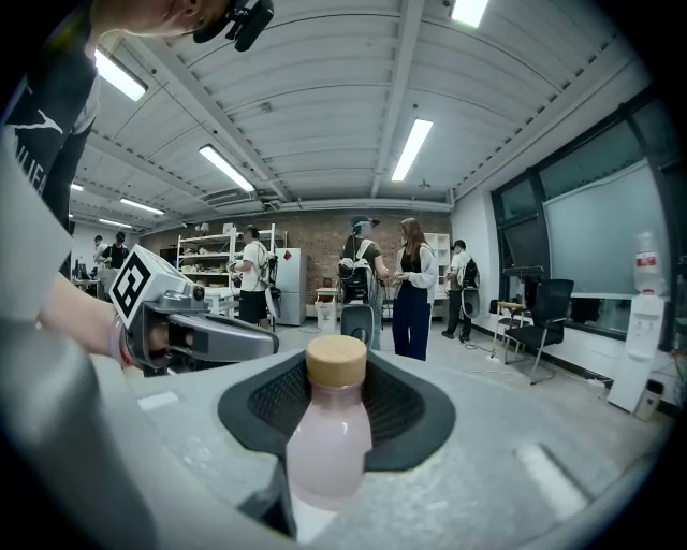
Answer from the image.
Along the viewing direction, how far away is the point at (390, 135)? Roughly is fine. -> 5 feet.
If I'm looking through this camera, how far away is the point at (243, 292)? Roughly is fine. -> 6 feet.
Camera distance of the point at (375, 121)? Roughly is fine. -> 5 feet.
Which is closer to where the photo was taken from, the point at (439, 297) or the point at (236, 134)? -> The point at (236, 134).
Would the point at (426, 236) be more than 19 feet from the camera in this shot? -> No.
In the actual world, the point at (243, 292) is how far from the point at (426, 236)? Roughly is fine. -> 11 feet.
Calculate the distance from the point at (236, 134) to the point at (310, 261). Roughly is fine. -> 9 feet.
